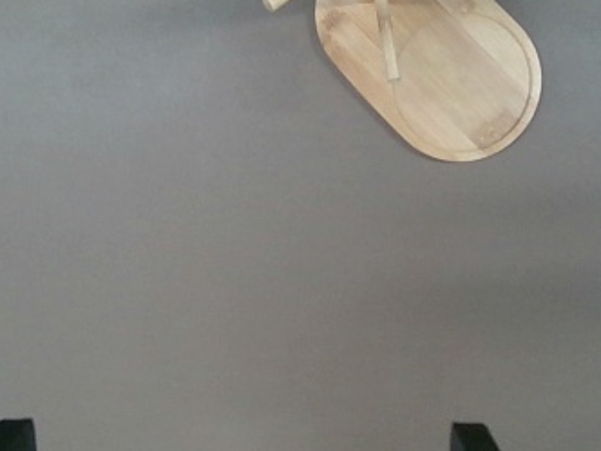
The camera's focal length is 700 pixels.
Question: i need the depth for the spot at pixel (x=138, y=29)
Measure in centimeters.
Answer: about 61.2 centimeters

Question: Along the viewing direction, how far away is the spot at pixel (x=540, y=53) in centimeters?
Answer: about 61.0 centimeters

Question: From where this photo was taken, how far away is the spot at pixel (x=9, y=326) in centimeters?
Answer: about 65.3 centimeters

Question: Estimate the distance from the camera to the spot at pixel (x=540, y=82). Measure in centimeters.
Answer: about 61.2 centimeters

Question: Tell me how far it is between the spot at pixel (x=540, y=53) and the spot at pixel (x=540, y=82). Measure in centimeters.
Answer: about 2.5 centimeters

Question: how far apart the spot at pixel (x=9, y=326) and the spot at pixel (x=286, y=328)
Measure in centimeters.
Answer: about 25.9 centimeters

